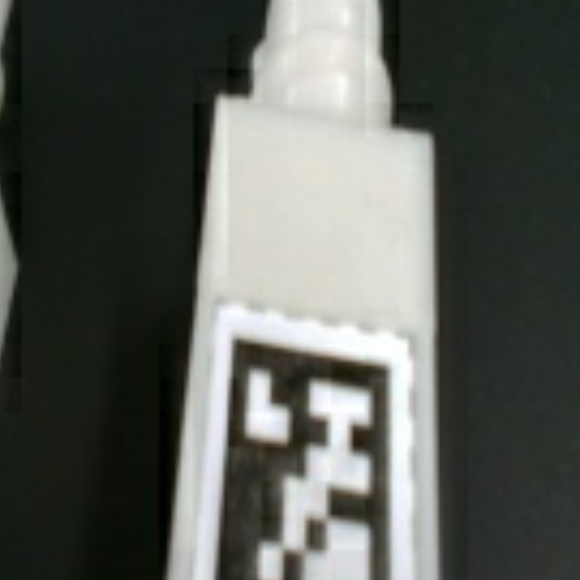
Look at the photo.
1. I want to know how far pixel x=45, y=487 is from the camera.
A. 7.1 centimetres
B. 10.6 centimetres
B
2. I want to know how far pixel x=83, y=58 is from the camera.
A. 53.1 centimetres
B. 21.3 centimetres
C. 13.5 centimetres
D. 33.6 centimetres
C
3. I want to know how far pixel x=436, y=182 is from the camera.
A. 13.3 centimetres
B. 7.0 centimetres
A
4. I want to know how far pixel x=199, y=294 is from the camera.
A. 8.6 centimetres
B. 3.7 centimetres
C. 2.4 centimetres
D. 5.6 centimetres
A
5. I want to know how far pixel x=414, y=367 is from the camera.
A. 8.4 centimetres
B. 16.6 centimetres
A
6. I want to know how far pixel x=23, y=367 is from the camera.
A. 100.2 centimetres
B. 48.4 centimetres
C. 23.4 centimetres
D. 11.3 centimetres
D
